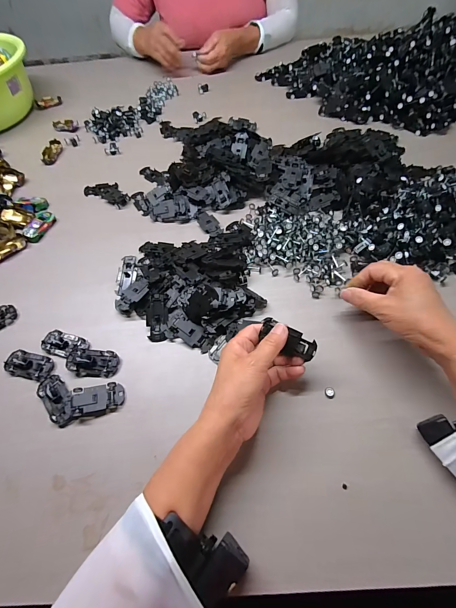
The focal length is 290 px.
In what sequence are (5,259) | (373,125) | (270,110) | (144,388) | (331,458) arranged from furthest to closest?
(270,110), (373,125), (5,259), (144,388), (331,458)

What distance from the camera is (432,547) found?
272mm

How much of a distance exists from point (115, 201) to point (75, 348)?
0.944 ft

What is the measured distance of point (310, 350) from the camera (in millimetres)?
325

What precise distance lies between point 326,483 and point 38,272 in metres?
0.487

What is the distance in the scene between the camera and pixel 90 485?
32.0 centimetres

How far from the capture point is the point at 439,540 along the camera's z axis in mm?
275

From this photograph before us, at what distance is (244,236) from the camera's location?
458mm

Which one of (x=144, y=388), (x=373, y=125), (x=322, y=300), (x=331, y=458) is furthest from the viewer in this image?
(x=373, y=125)

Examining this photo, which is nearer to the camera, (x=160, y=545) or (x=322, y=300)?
(x=160, y=545)

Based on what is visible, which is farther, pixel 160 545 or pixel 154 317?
pixel 154 317

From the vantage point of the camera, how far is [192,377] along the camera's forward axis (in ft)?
1.203

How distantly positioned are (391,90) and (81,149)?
66.9cm

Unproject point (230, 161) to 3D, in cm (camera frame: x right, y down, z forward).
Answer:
(0.5, -27.0, 55.1)

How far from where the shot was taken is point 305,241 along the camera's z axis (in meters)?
0.439

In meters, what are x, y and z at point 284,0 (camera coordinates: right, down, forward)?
(0.156, -0.841, 0.808)

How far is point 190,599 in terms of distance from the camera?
0.231m

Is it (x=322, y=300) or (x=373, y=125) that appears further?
(x=373, y=125)

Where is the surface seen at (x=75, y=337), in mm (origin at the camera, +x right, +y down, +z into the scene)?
(-209, 46, 399)

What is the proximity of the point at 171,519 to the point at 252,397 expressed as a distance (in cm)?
11.9

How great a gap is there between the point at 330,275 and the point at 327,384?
159mm

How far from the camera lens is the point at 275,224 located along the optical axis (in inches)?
18.13

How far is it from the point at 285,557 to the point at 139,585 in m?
0.133
